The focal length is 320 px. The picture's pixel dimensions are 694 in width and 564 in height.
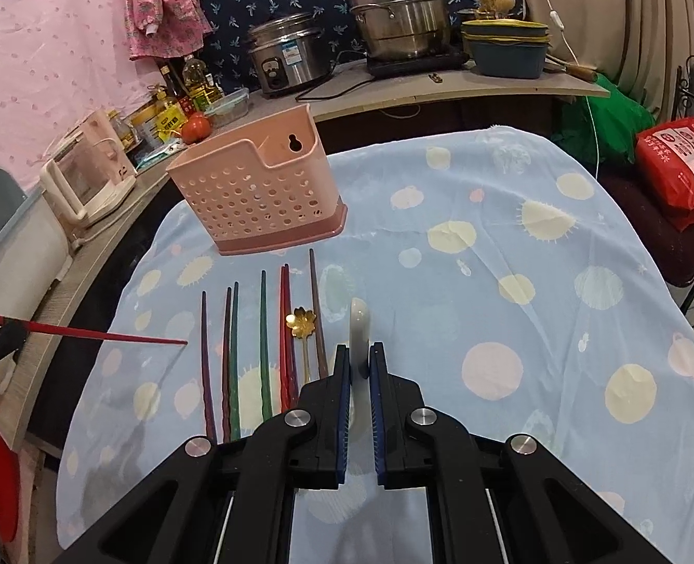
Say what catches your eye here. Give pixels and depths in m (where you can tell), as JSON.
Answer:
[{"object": "red chopstick", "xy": [99, 335]}, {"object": "worktop", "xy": [463, 290], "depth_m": 0.272}, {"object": "pink holder", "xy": [260, 194], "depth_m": 0.345}]

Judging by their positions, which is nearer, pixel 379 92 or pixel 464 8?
pixel 379 92

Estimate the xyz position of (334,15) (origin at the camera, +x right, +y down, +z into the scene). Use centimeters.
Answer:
(-5.8, -98.7, 89.2)

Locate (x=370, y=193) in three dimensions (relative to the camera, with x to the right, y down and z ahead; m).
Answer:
(0.030, -0.118, 0.417)

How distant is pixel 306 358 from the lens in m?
0.276

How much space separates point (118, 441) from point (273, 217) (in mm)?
323

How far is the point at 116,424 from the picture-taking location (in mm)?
275

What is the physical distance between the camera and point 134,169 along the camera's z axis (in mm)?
770

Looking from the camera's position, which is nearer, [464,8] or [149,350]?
[149,350]

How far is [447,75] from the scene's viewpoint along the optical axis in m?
0.682

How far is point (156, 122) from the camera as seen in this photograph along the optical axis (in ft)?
2.734

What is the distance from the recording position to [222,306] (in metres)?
0.356

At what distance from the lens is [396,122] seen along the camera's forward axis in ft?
2.419

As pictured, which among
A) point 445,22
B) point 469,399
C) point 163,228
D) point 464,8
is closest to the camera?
point 469,399

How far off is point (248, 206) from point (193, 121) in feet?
2.278

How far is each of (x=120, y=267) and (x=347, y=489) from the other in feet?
2.516

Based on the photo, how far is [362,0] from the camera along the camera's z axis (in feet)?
1.975

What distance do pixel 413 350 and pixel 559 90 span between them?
2.299 ft
